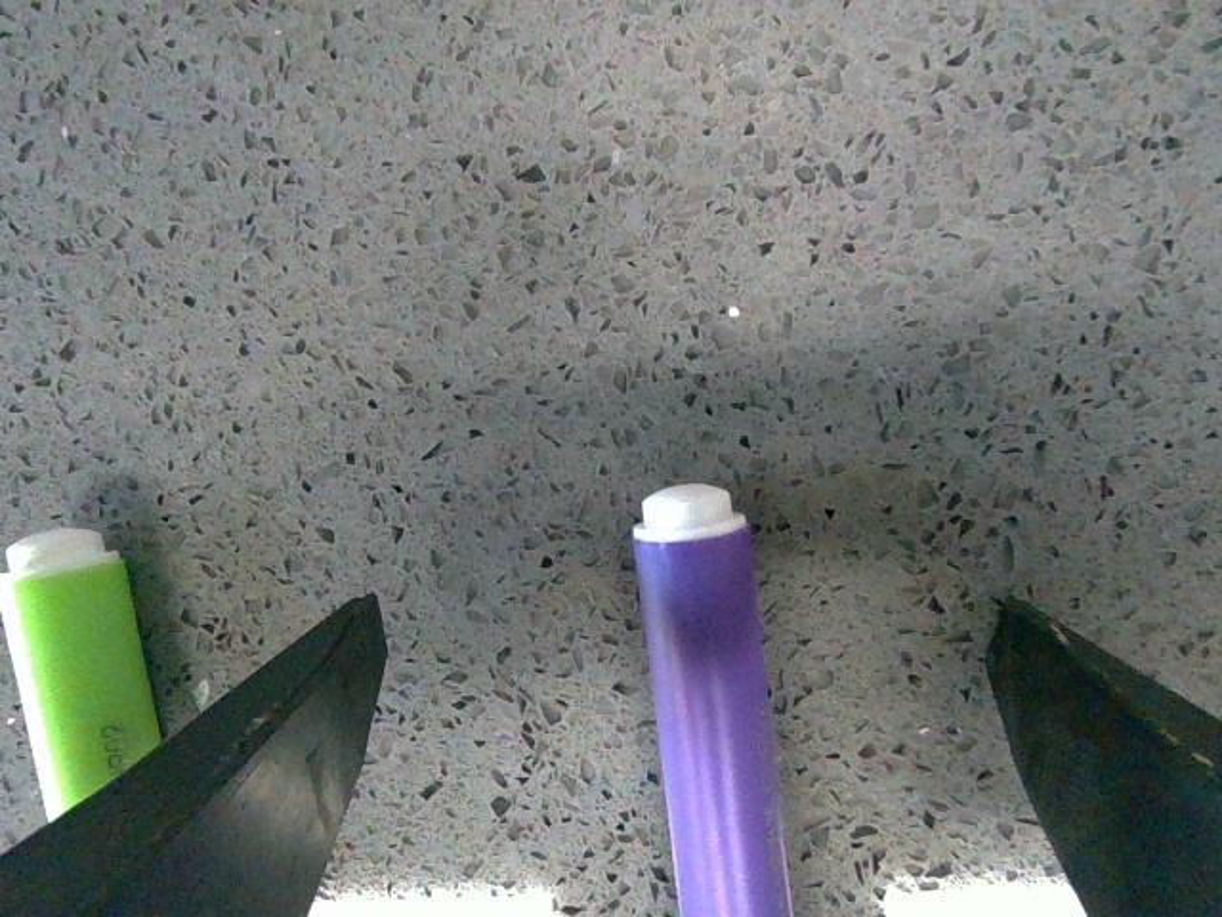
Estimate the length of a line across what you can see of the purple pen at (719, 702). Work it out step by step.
Physical span ≈ 1.5 cm
Edge pixels: (655, 710), (767, 697)
Apparent span = √((767 − 655)² + (710 − 697)²) = 113 px
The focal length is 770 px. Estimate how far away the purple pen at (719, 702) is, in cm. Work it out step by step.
Depth = focal length × physical span / apparent span = 770 × 1.5 / 113 = 10.2 cm
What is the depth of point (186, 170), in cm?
11.7
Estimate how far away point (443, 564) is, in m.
0.113
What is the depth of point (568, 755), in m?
0.112
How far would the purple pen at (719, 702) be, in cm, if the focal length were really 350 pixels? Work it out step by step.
Depth = focal length × physical span / apparent span = 350 × 1.5 / 113 = 4.6 cm
